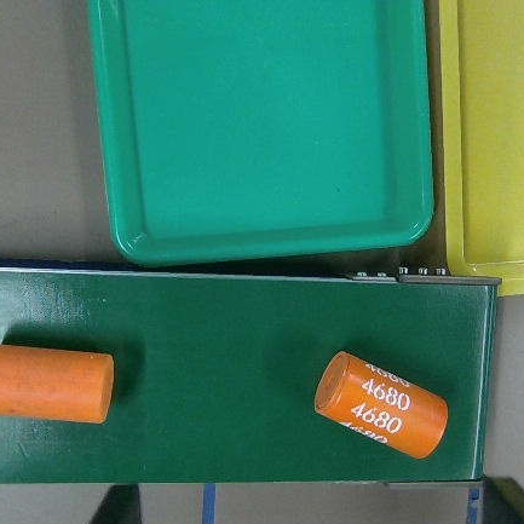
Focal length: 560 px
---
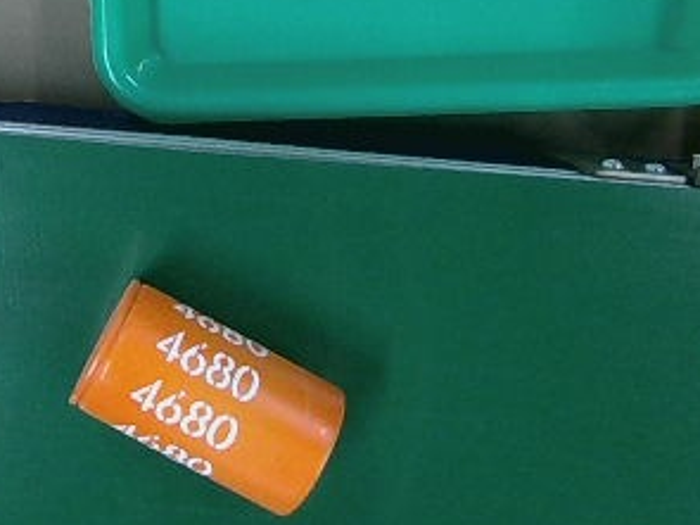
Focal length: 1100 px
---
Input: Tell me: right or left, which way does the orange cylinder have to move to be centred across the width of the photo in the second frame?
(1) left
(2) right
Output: 2
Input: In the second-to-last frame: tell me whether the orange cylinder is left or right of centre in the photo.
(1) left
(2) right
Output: 2
